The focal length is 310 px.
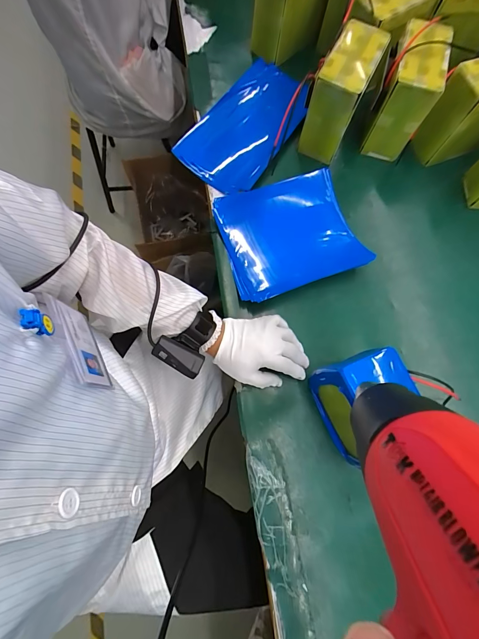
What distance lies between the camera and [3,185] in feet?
0.842

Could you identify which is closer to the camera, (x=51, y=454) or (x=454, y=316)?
(x=51, y=454)

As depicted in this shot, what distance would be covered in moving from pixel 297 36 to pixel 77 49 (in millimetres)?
512

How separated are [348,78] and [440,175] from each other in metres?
0.286

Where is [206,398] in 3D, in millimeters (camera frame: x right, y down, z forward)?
(-57, 136, 530)

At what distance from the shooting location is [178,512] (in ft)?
1.561

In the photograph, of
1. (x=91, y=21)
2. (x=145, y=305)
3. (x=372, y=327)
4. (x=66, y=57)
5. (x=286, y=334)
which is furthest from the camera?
(x=66, y=57)

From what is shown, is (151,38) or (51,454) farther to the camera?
(151,38)

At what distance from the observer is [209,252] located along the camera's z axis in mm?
920

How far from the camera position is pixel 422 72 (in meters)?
0.483

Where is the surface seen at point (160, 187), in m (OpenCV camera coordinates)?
(-0.278, -0.464, 1.085)

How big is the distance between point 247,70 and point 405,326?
1.894 feet

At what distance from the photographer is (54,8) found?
0.659 metres

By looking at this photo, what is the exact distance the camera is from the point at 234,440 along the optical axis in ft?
4.463

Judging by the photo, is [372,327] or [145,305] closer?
[145,305]

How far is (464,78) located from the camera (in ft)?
1.572

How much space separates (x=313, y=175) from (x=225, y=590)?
0.697 m

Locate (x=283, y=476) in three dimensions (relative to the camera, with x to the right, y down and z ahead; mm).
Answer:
(64, 229, 451)

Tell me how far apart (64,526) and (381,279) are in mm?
538

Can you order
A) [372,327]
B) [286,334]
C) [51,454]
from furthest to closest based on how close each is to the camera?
[372,327] > [286,334] > [51,454]

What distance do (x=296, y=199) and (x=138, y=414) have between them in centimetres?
41.8

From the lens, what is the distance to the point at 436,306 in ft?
1.776

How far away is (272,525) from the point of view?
1.424 feet
